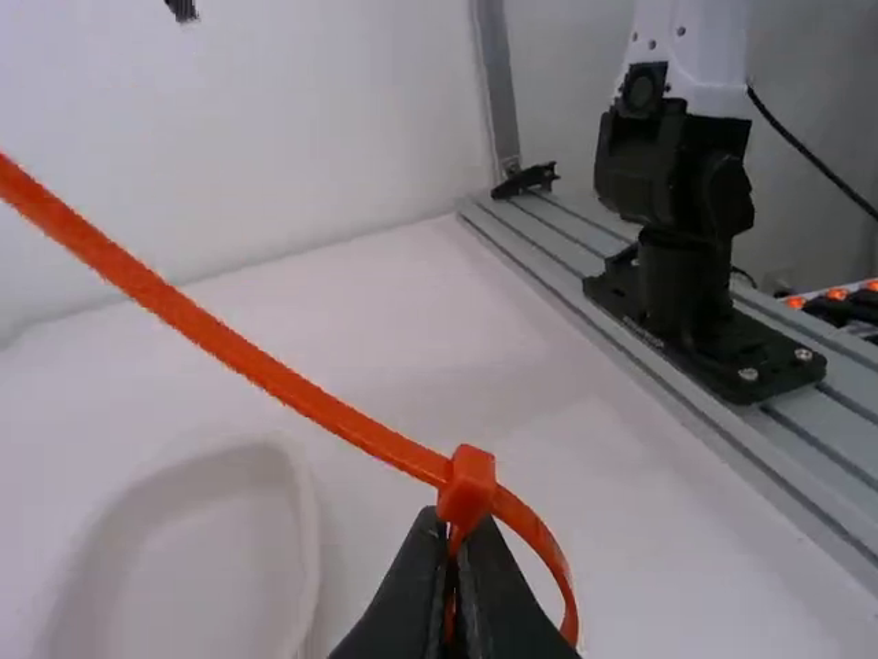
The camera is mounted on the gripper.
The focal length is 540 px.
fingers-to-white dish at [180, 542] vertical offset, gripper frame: down by 20.3 centimetres
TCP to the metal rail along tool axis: 18.3 centimetres
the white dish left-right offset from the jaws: left by 17.8 centimetres
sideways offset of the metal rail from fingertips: right by 18.4 centimetres
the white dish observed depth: 34.8 centimetres
